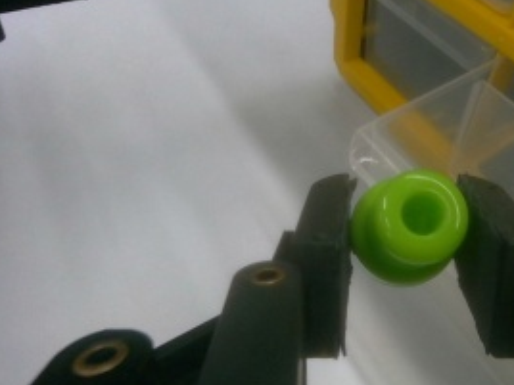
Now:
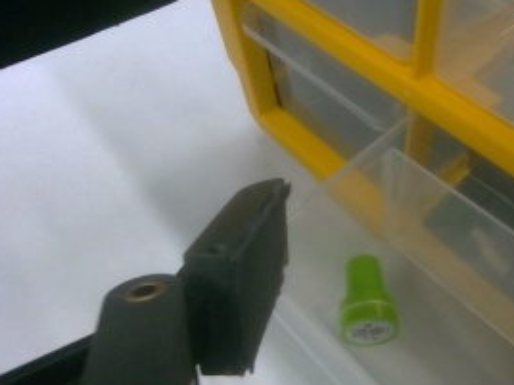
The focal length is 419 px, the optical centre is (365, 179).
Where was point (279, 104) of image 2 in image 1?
[361, 56]
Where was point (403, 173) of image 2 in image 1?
[486, 104]
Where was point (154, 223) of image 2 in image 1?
[242, 137]
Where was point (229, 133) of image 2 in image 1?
[310, 76]
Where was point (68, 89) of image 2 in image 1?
[171, 18]
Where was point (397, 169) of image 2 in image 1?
[481, 101]
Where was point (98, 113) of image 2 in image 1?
[197, 43]
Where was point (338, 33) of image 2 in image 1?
out of view
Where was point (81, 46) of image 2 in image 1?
out of view
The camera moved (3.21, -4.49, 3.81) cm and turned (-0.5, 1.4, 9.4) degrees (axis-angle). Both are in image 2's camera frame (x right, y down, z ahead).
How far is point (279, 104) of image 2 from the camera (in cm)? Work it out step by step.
Same point in image 1: (361, 56)
Lens distortion: small
Without the rotation = (361, 56) rotated by (0.5, -1.4, -9.4) degrees = (330, 55)
Disparity in x = 330 - 279 = 51 px
Pixels from centre = 330 - 365 = -35 px
Depth = (focal length * move right - pixels from centre * move ahead) / disparity = (419 * 3.21 - (-35) * 3.81) / 51 = (1344.99 - (-133.35)) / 51 = 1478.34 / 51 = 29.0 cm
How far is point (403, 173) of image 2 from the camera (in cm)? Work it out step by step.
Same point in image 1: (486, 104)
Lens distortion: small
Without the rotation = (486, 104) rotated by (0.5, -1.4, -9.4) degrees = (461, 83)
Disparity in y = 83 - 173 = -90 px
Pixels from centre = 83 - 179 = -96 px
Depth = (focal length * move down - pixels from centre * move ahead) / disparity = (419 * (-4.49) - (-96) * 3.81) / (-90) = (-1881.31 - (-365.76)) / (-90) = -1515.55 / (-90) = 16.8 cm
